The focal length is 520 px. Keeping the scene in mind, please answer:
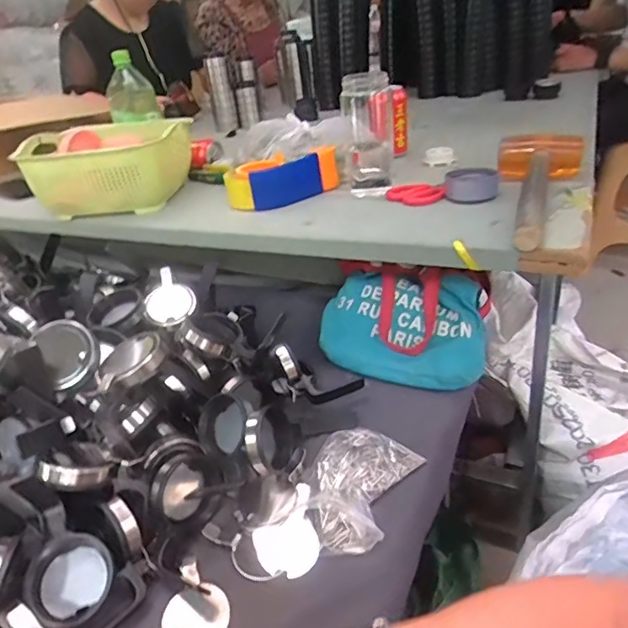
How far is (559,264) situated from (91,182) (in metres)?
0.629

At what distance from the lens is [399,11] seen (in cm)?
136.5

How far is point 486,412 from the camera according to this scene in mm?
1192

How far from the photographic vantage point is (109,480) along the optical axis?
0.487 m

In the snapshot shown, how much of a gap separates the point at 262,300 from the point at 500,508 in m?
0.632

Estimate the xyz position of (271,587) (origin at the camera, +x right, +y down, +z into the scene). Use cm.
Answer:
(-3.7, 24.0, 46.1)

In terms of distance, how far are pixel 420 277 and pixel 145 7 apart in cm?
132.4

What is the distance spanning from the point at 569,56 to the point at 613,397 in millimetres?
1039

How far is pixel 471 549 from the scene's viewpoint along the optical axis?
0.818m

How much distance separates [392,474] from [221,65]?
107.9 centimetres

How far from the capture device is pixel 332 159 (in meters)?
0.785

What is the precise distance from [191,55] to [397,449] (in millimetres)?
1529

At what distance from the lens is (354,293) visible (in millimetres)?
731

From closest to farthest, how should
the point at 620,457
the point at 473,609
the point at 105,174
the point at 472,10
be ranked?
the point at 473,609 < the point at 105,174 < the point at 620,457 < the point at 472,10

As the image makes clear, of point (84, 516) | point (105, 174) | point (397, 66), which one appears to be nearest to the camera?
point (84, 516)

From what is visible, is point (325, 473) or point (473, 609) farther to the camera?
point (325, 473)

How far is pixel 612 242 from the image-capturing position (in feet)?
6.214

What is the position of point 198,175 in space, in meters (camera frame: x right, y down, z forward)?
(-0.205, -0.245, 0.928)

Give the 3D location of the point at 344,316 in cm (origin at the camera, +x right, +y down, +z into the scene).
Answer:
(4.2, 0.3, 71.6)

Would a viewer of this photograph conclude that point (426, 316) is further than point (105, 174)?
No

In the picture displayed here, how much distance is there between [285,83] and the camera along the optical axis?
5.109 ft

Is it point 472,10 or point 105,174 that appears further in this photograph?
point 472,10

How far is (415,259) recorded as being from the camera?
1.982 ft
